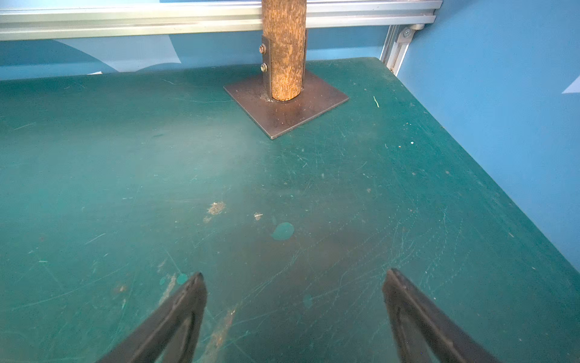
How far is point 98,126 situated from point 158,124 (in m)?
0.079

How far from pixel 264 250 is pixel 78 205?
0.194 meters

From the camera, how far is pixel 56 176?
225 millimetres

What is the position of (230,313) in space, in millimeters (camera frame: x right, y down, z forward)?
(-45, 101, 152)

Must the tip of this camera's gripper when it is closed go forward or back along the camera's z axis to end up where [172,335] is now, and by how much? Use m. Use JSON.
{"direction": "back", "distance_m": 0.020}

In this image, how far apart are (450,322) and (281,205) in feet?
0.523

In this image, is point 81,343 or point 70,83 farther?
point 70,83

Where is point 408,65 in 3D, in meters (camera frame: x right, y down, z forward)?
(0.240, -0.196, 0.415)

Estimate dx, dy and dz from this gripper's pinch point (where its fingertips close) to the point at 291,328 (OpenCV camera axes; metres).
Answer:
(0.000, 0.058, 0.053)

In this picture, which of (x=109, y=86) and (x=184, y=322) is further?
(x=109, y=86)

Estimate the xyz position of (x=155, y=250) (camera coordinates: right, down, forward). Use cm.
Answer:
(-11.9, 6.7, 17.9)

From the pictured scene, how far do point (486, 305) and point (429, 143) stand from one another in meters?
0.179

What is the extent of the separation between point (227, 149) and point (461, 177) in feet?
0.933

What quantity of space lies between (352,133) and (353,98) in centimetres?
8.6

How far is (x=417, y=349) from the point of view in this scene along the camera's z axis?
3.06 inches

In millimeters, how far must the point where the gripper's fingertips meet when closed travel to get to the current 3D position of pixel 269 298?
80

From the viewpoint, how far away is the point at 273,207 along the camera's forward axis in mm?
210

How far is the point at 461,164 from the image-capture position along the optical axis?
0.829 ft

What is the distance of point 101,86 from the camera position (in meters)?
0.339

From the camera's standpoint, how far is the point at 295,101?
1.055ft

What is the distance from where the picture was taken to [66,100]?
1.023ft

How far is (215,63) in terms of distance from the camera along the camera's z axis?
0.393 meters

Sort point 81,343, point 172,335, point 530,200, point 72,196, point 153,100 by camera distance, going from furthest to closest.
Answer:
point 153,100 → point 530,200 → point 72,196 → point 81,343 → point 172,335

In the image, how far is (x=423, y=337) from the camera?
0.070 meters

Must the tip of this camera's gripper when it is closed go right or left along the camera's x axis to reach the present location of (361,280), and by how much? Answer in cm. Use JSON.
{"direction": "right", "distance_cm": 5.9}

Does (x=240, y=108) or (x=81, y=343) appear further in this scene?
(x=240, y=108)

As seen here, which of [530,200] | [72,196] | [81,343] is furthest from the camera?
[530,200]
